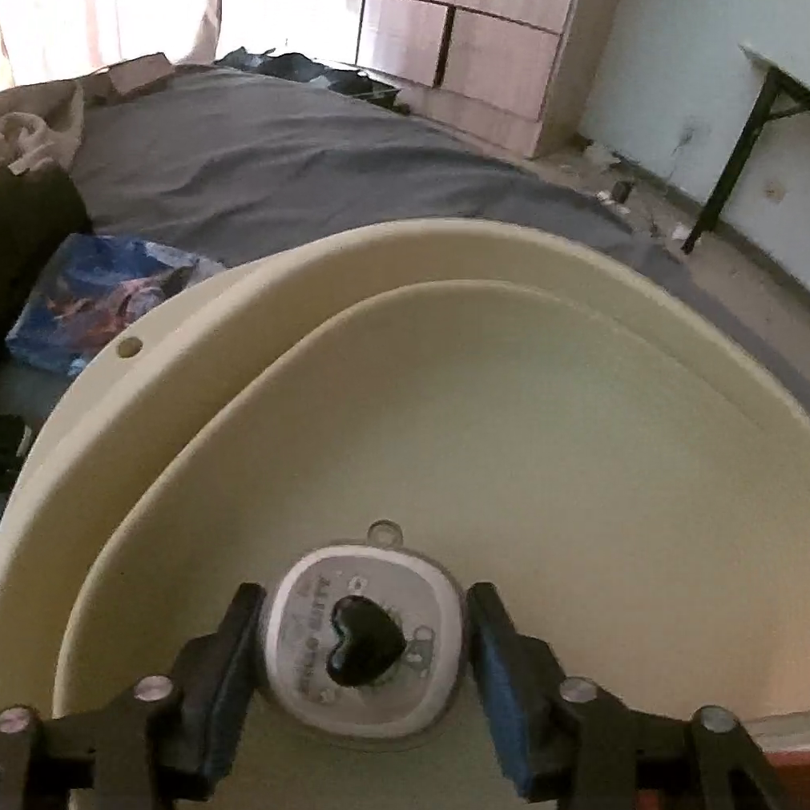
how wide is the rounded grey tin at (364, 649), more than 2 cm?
Yes

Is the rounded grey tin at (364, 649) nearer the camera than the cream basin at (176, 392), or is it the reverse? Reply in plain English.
Going with the rounded grey tin.

